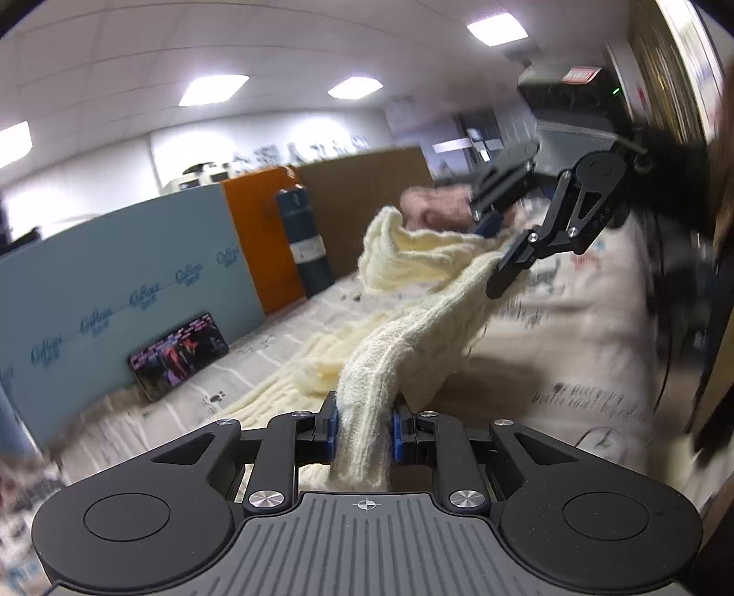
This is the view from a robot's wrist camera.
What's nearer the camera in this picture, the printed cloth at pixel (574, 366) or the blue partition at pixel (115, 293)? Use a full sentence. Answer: For the printed cloth at pixel (574, 366) versus the blue partition at pixel (115, 293), closer to the camera is the printed cloth.
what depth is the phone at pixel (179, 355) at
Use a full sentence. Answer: Along the camera's viewing axis, the phone at pixel (179, 355) is 17.5 inches out.
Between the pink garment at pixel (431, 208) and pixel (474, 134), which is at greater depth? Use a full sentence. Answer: Given the pink garment at pixel (431, 208) and pixel (474, 134), the farther one from the lens is pixel (474, 134).
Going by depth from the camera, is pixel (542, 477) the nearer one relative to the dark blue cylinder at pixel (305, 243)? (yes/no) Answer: Yes
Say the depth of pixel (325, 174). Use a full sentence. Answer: The distance from the camera to pixel (325, 174) is 29.0 inches.
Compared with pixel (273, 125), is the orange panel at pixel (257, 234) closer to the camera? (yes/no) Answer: Yes
